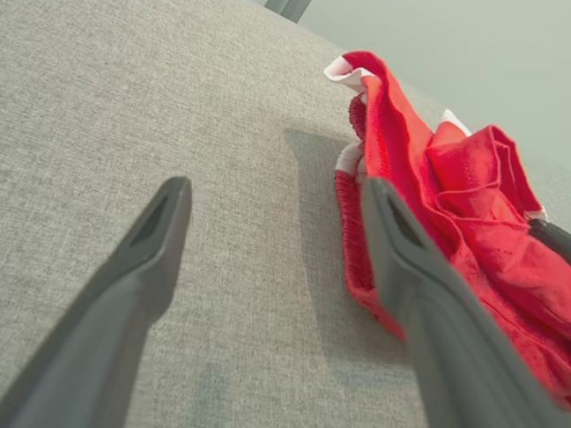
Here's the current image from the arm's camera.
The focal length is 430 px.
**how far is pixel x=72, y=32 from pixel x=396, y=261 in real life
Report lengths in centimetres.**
approximately 20.5 cm

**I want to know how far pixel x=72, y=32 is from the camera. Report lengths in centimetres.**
approximately 20.5 cm

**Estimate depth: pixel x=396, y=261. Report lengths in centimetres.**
approximately 8.3 cm

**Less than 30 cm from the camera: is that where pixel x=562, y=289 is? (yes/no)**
yes

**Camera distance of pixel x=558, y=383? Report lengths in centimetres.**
approximately 19.4 cm

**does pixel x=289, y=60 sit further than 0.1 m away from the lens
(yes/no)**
yes

